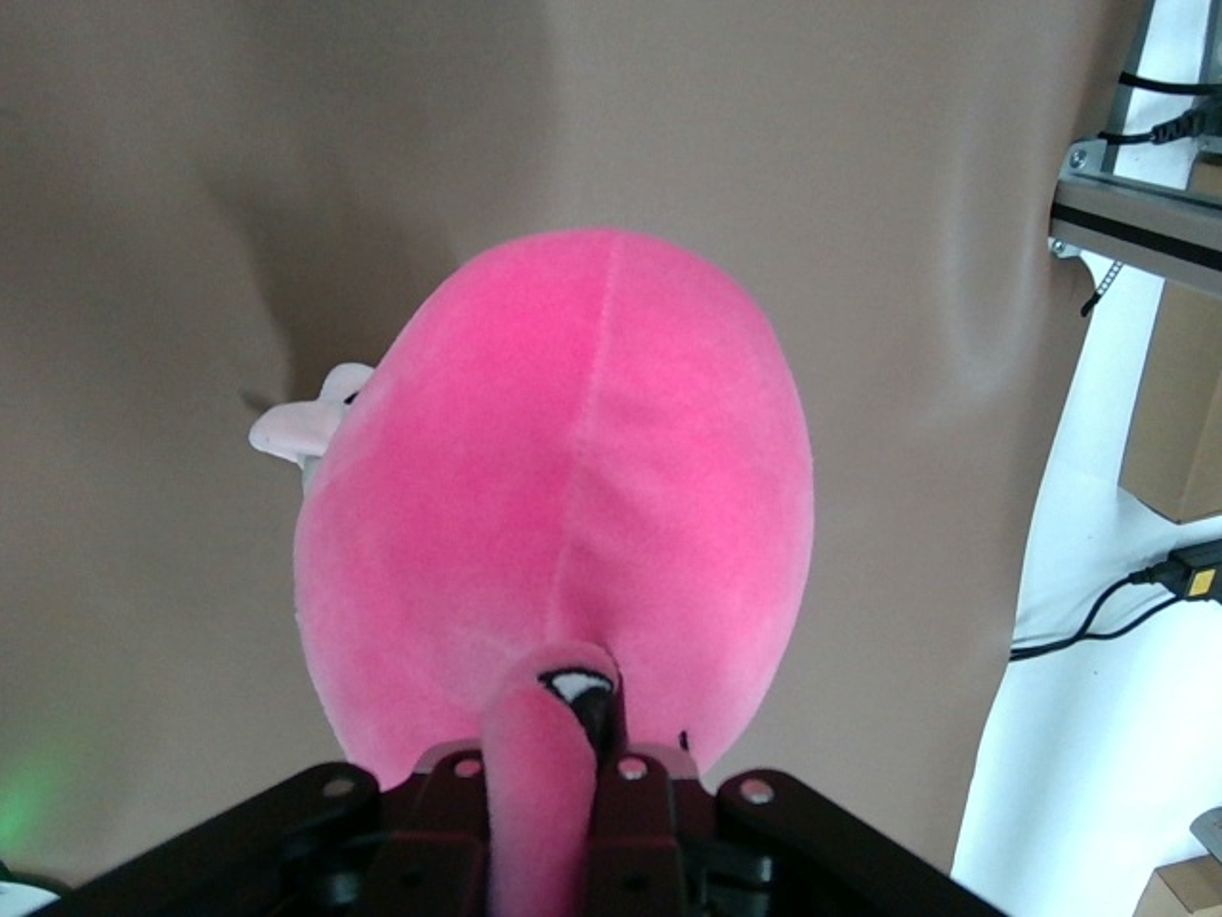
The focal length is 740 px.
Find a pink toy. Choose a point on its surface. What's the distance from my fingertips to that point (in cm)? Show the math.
Where the fingertips would meet: pixel (570, 746), depth ≈ 16.4 cm
Pink toy: pixel (562, 486), depth ≈ 16.0 cm
Forward = object depth - fingertip depth = 16.0 - 16.4 = -0.4 cm
Right of the fingertips ≈ -0.1 cm
Down from the fingertips ≈ -5.8 cm
Distance = sqrt(forward^2 + right^2 + down^2) = sqrt((-0.4)^2 + (-0.1)^2 + (-5.8)^2) = 5.8 cm
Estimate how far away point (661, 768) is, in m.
0.12
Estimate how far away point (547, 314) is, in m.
0.17
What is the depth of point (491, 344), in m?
0.17
